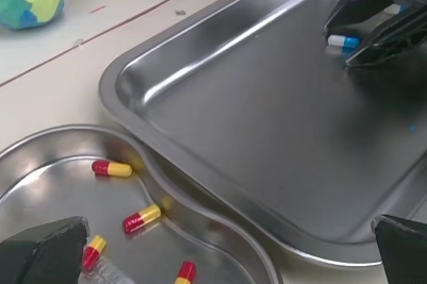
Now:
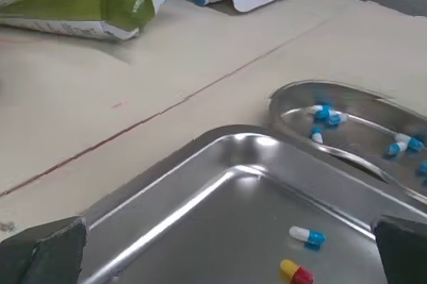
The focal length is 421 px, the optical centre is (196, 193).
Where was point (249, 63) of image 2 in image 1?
out of view
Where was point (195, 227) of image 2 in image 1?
[312, 9]
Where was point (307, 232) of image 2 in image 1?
[400, 7]
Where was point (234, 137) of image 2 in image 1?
out of view
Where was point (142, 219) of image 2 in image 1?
[273, 2]
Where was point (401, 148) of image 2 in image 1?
out of view
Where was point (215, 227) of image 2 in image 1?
[327, 9]
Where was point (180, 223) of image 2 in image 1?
[300, 8]
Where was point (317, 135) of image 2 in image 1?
out of view
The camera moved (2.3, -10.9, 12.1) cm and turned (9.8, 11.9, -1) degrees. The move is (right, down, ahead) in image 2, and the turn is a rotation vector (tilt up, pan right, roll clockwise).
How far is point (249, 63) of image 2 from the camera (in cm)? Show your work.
Match in image 1: out of view, so can't triangulate
Depth ≈ 42.9 cm
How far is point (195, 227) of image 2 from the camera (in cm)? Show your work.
Match in image 1: (312, 9)
Lens distortion: small
With the camera's turn undone = (312, 9) rotated by (-9.8, -11.9, 1) degrees = (220, 95)
Shift in y = 95 − 227 = -132 px
Pixels from centre = 95 − 193 = -98 px
Depth = (focal length × move down − pixels from centre × move ahead) ÷ shift = (421 × (-10.9) − (-98) × 12.1) ÷ (-132) = (-4588.9 − (-1185.8)) ÷ (-132) = -3403.1 ÷ (-132) = 25.8 cm
